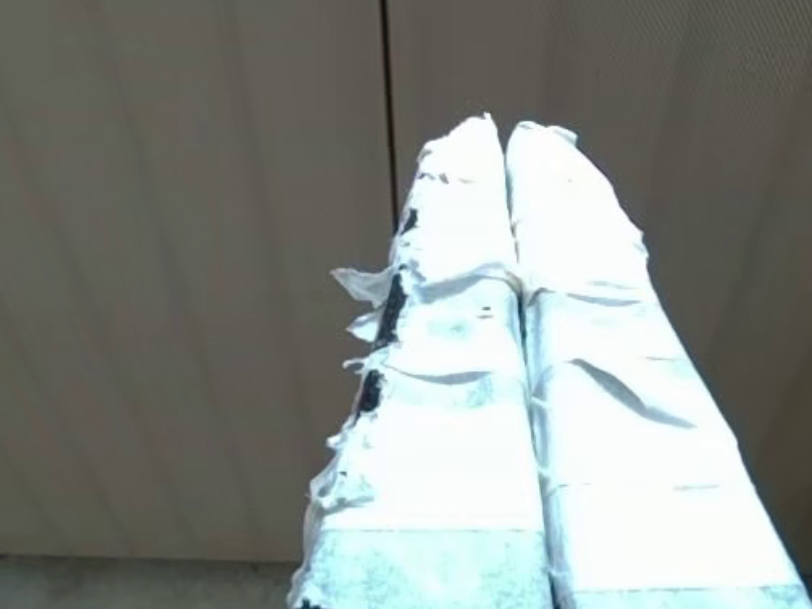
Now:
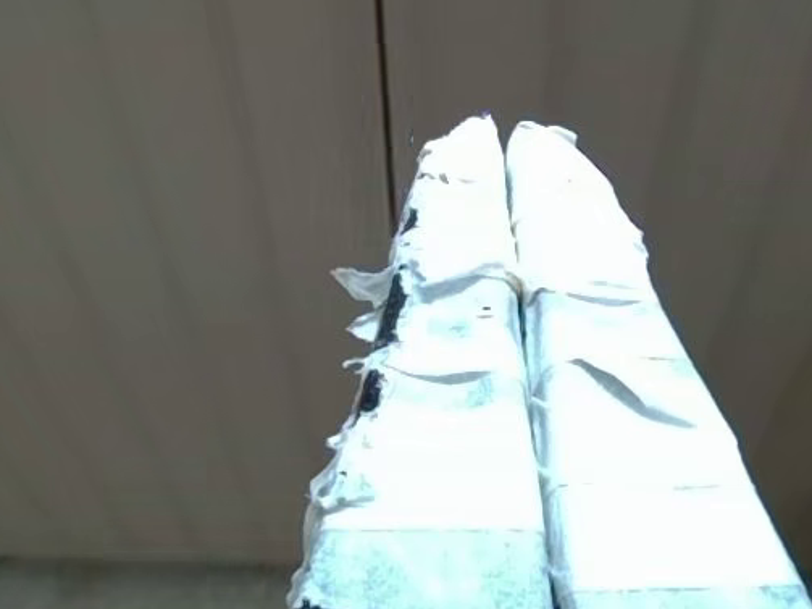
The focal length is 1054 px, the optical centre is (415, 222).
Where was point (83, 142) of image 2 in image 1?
[72, 105]
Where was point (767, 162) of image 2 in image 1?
[779, 126]
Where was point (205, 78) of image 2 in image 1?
[198, 34]
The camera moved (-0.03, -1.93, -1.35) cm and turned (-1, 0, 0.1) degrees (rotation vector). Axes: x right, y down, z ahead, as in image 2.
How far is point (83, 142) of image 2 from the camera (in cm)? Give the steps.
Match in image 1: (72, 105)
Lens distortion: small
With the camera's turn undone = (72, 105) rotated by (1, 0, -0.1) degrees = (71, 87)
Shift in y = 87 - 142 = -55 px
Pixels from centre = 87 - 222 = -135 px
Depth = (focal length · move down - pixels from centre · move ahead) / shift = (1054 · (-1.93) - (-135) · (-1.35)) / (-55) = (-2034.22 - 182.25) / (-55) = -2216.47 / (-55) = 40.3 cm
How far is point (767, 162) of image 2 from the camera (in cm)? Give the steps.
Match in image 1: (779, 126)
Lens distortion: small
With the camera's turn undone = (779, 126) rotated by (1, 0, -0.1) degrees = (779, 107)
Shift in y = 107 - 162 = -55 px
Pixels from centre = 107 - 222 = -115 px
Depth = (focal length · move down - pixels from centre · move ahead) / shift = (1054 · (-1.93) - (-115) · (-1.35)) / (-55) = (-2034.22 - 155.25) / (-55) = -2189.47 / (-55) = 39.8 cm
